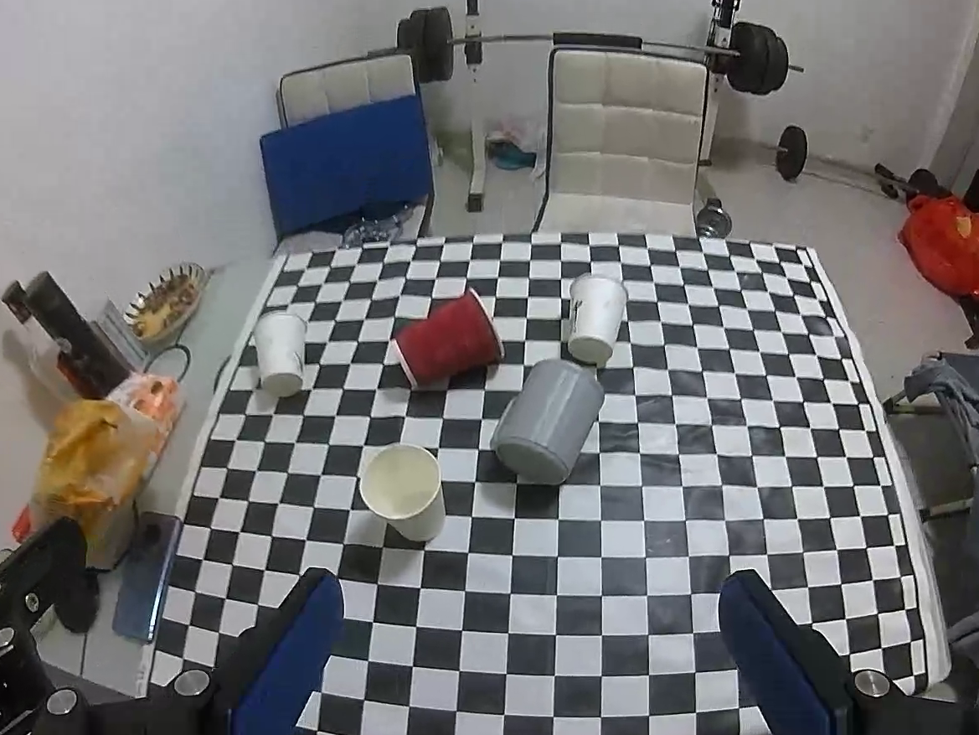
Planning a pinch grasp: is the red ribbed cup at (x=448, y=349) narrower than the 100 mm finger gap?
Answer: Yes.
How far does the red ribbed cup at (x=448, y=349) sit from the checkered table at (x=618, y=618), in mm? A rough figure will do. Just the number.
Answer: 354
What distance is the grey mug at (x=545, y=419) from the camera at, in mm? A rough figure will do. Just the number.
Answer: 518
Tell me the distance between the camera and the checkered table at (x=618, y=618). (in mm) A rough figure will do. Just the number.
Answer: 491
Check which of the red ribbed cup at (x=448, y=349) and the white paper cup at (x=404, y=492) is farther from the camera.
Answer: red ribbed cup
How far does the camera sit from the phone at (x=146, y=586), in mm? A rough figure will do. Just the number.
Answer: 494
